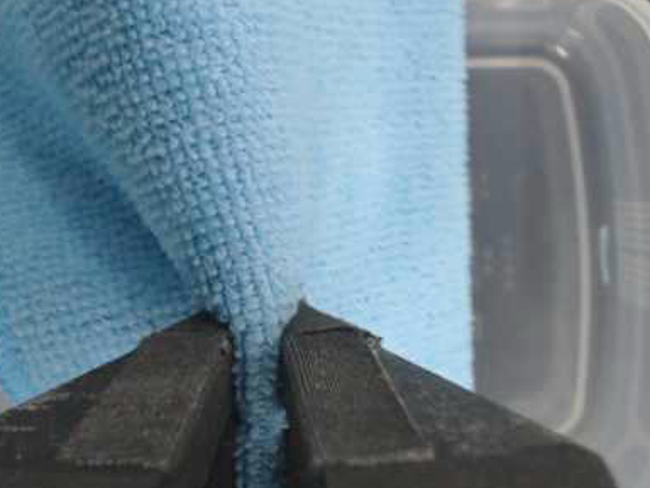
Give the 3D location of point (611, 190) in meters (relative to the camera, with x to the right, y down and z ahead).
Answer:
(0.084, -0.015, 0.318)

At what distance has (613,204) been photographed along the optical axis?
319 mm

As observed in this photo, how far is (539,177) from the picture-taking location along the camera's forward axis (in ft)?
1.071

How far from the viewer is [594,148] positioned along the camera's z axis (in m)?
0.320

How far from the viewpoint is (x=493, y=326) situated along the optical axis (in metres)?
0.328

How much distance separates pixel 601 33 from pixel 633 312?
8.1 cm

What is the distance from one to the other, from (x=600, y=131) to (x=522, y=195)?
29 millimetres

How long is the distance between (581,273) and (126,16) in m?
0.207

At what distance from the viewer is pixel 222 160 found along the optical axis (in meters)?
0.150

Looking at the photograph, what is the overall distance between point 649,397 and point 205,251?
7.92 inches

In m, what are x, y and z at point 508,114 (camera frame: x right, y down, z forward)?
(0.055, -0.039, 0.326)

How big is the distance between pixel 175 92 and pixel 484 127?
0.190 meters

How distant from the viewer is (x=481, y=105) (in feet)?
1.069

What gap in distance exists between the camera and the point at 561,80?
1.059 ft

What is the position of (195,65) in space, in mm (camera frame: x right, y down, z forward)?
(-18, -25, 150)

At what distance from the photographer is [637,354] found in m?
0.316

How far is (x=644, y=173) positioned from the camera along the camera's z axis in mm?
311
